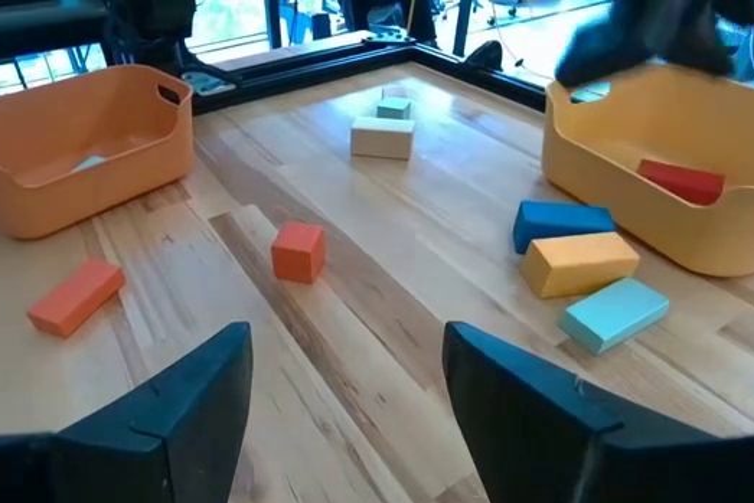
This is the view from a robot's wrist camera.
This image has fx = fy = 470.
Question: Would the orange cube @ (x=297, y=247) remain out ahead of the end effector after it moves 0.1 meters forward? Write 1 for yes and 0 for no.
Answer: 1

Question: How far ahead of the fingertips, along the approach axis, is the small blue cube @ (x=548, y=218) in m?
Answer: 0.228 meters.

Question: Check whether the end effector's approach axis comes within 0.04 meters of the orange cube @ (x=297, y=247). Write 1 for yes and 0 for no.
Answer: 0

Question: Exercise: find the lateral displacement from the fingertips to the teal block @ (x=624, y=307). (in m)
Answer: 0.182 meters to the right.

Question: Should the end effector go left or right so it's aligned with the small blue cube @ (x=548, y=218)?
Answer: Right.

